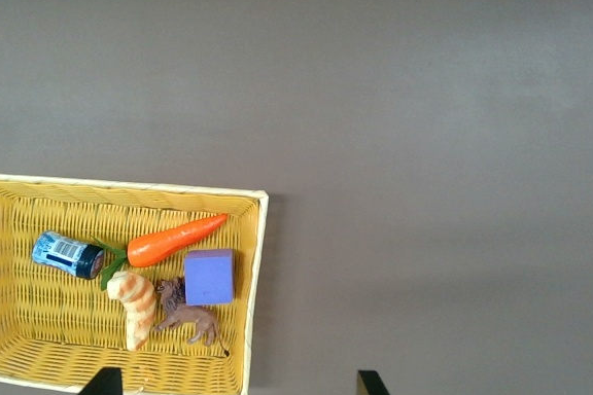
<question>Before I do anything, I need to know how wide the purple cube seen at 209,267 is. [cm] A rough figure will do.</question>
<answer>It measures about 6 centimeters.</answer>
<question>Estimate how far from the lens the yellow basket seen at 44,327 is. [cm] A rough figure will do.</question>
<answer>59 centimeters or so.</answer>
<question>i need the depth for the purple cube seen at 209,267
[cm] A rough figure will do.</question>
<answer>It's 51 centimeters away.</answer>
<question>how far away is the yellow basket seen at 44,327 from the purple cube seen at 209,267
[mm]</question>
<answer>Best guess: 289 millimeters.</answer>
